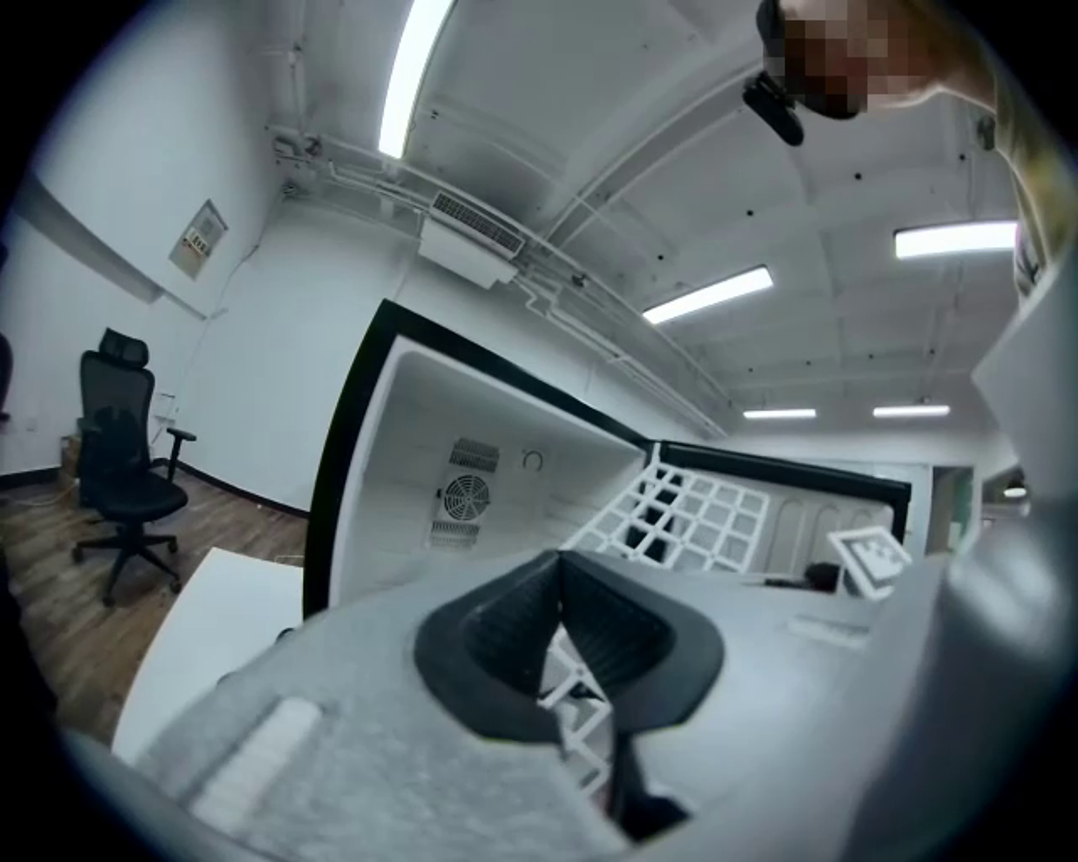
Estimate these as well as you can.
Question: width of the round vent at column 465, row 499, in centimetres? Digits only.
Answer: 8.2

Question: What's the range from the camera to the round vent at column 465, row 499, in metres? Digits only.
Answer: 0.424

